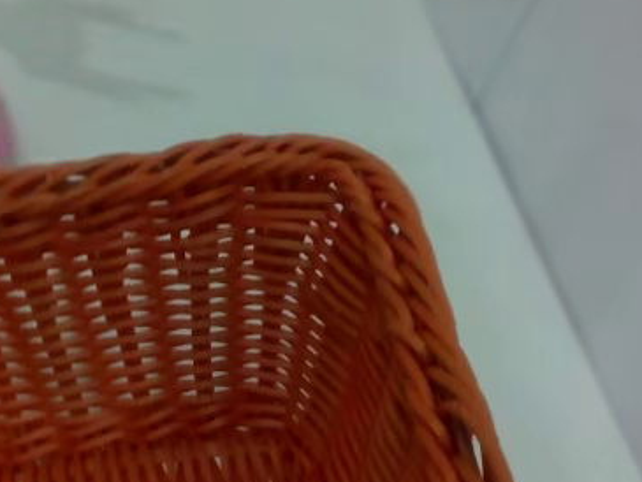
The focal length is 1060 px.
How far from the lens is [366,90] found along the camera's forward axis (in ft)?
2.23

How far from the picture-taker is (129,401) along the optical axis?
372 millimetres

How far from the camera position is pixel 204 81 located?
61.8 centimetres

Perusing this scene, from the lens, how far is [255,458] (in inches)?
15.20

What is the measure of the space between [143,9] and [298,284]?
1.191 ft

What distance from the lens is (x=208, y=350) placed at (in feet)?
1.21

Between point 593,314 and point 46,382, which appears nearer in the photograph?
point 46,382

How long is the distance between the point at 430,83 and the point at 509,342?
0.817 ft

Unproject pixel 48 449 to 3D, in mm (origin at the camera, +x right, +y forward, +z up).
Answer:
(-96, 367, -73)

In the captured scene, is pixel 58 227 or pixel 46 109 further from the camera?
pixel 46 109

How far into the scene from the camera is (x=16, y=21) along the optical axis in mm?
597

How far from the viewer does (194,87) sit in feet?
2.00

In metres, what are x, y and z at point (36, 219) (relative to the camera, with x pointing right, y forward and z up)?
(-0.083, 0.306, 0.006)

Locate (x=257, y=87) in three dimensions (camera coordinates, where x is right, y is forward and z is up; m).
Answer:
(-0.038, 0.634, 0.091)

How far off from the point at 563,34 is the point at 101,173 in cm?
35.7

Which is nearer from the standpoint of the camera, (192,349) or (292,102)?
(192,349)

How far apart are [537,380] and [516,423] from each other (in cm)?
3.6

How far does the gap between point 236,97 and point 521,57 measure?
0.17 m

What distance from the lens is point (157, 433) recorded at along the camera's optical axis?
383 mm

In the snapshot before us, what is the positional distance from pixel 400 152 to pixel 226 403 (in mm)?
282

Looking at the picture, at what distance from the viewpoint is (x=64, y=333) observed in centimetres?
34.0
